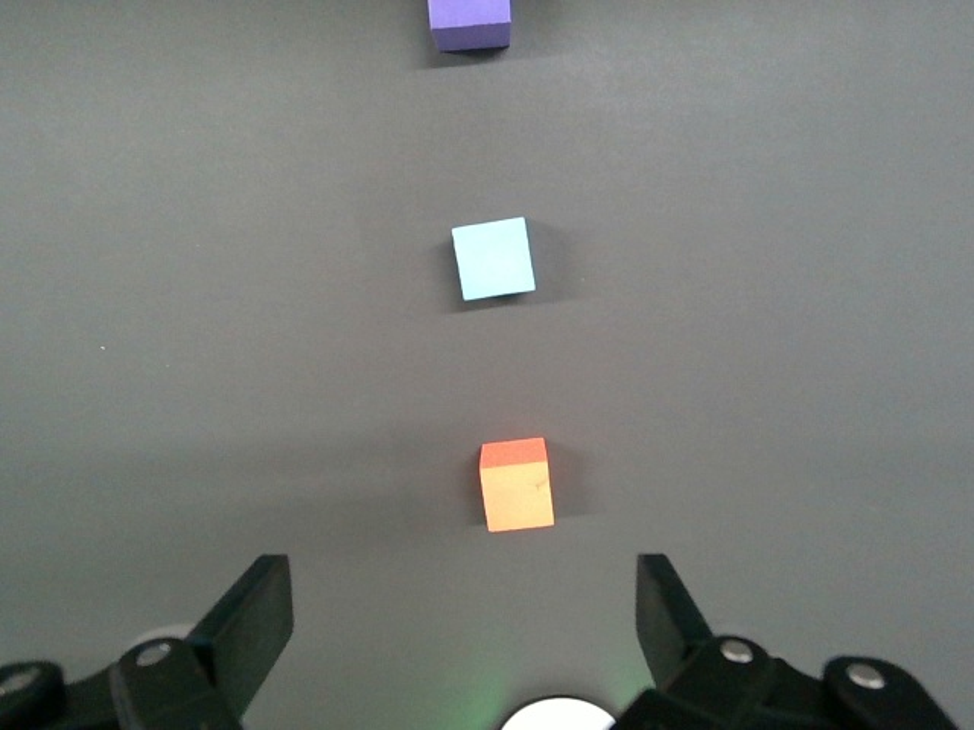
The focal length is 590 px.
the orange block located at <515, 485> grip opening: 6.1 cm
the blue block located at <492, 256> grip opening: 6.0 cm
est. length of the orange block located at <515, 485>: 8.5 cm
proximity winner the purple block located at <469, 23> vs the orange block located at <515, 485>: the purple block
